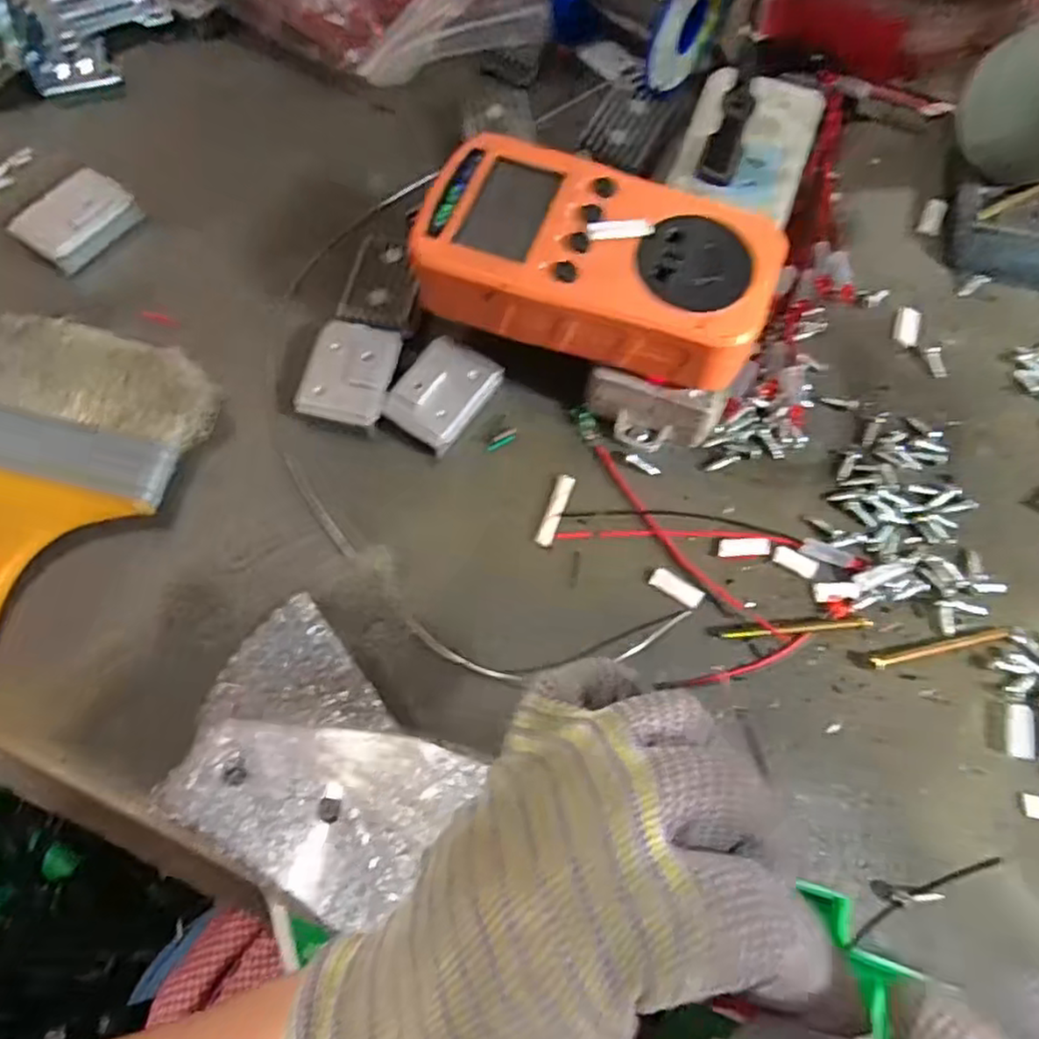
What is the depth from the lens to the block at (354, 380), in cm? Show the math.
Edges: (365, 324), (332, 422)
Actual size parallel to the image plane ~ 4.4 cm
Apparent size = sqrt((365 - 332)**2 + (422 - 324)**2) = 103 px
Focal length ~ 680 px
Distance from the camera = focal length * actual size / apparent size = 680 * 4.4 / 103 = 29.0 cm
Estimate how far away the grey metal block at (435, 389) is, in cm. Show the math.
Edges: (474, 351), (406, 434)
Actual size parallel to the image plane ~ 4.5 cm
Apparent size = sqrt((474 - 406)**2 + (434 - 351)**2) = 107 px
Distance from the camera = focal length * actual size / apparent size = 680 * 4.5 / 107 = 28.6 cm
